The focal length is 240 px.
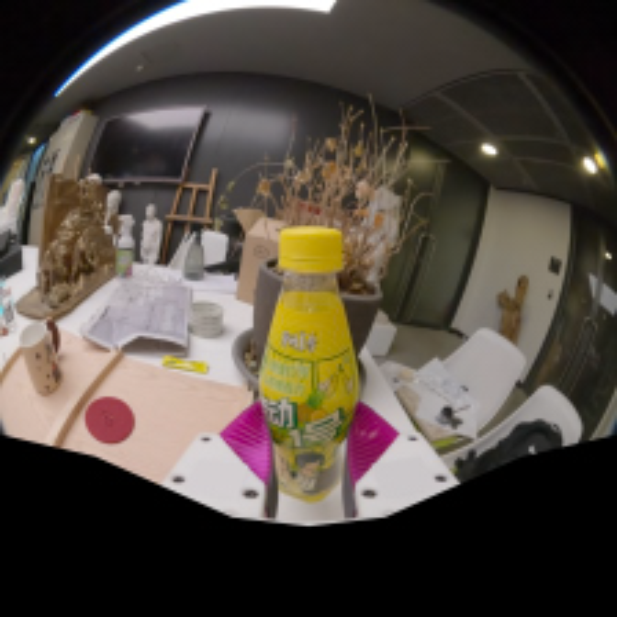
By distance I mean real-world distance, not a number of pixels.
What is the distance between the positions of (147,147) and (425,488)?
2945mm

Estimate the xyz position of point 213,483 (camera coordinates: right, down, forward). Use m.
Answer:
(-0.035, 0.064, 0.064)

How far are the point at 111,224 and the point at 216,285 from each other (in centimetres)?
53.2

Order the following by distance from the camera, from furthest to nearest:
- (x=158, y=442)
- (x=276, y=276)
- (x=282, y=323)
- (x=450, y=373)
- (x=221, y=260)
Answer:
1. (x=221, y=260)
2. (x=450, y=373)
3. (x=276, y=276)
4. (x=158, y=442)
5. (x=282, y=323)

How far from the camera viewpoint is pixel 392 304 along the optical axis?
3.154 m

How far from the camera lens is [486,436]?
0.612 metres

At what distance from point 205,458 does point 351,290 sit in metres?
0.352

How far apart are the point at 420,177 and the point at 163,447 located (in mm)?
3399

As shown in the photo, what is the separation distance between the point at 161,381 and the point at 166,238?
2.349 metres

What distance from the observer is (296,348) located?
10.4 centimetres

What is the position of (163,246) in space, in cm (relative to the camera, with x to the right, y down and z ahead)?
(-154.8, -65.4, 217.5)

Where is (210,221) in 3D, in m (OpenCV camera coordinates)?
(-0.969, -0.849, 2.134)

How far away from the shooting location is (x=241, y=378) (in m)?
0.420

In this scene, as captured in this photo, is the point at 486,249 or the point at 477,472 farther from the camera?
the point at 486,249

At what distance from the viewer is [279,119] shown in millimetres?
1939

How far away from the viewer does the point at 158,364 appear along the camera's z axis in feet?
1.241

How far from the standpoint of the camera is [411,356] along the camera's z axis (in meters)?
2.404

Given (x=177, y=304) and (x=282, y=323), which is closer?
(x=282, y=323)

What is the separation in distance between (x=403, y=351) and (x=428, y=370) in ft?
4.760

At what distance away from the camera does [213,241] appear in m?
1.637

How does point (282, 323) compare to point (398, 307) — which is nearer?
point (282, 323)

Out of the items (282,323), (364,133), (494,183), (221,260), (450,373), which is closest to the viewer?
(282,323)

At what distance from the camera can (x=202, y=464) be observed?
0.242 feet
